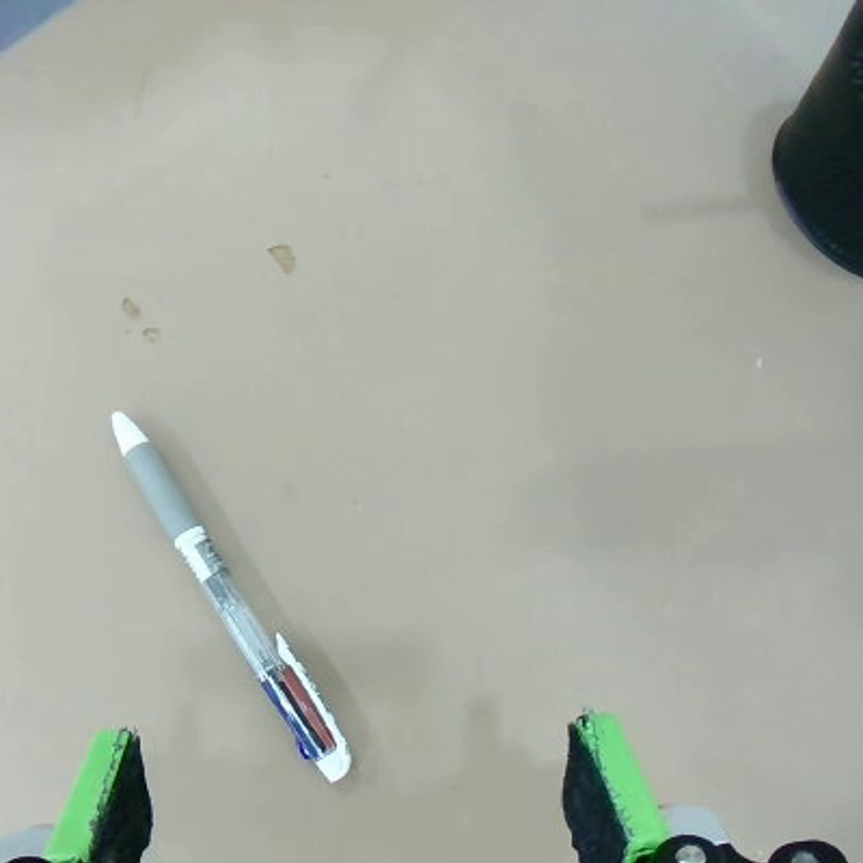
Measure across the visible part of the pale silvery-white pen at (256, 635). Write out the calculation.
True span ≈ 13.9 cm
Opposite edges: (121, 413), (343, 778)
Span in pixels = √((343 - 121)² + (778 - 413)²) = 427 px
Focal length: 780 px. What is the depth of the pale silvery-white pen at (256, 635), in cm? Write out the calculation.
Distance = focal length × true span / span in pixels = 780 × 13.9 / 427 = 25.4 cm
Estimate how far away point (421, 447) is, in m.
0.249
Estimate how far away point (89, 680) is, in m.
0.255
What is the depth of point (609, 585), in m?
0.235
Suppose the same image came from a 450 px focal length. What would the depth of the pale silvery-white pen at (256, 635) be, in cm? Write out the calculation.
Distance = focal length × true span / span in pixels = 450 × 13.9 / 427 = 14.6 cm
